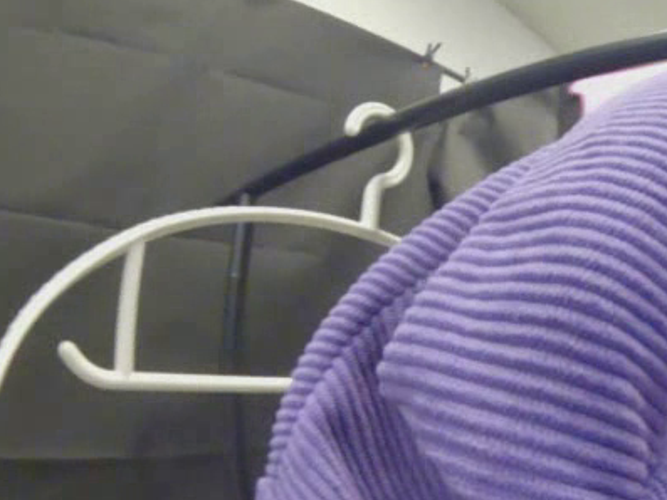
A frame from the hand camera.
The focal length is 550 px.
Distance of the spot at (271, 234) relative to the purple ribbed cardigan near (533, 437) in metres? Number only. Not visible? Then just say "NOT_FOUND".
1.12

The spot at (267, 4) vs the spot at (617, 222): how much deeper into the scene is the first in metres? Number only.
1.29

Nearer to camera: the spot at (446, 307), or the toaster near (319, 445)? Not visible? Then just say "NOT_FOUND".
NOT_FOUND

